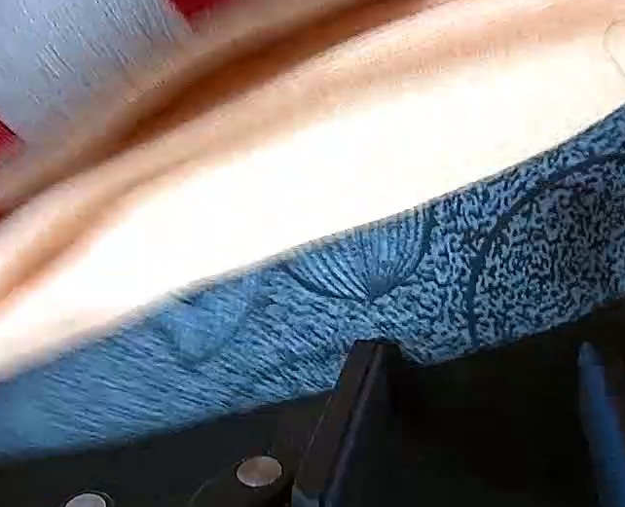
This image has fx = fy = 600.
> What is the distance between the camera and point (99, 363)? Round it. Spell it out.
eight inches
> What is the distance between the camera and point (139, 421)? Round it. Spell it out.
seven inches
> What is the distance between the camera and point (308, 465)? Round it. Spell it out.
three inches
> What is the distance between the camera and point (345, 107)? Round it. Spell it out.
six inches
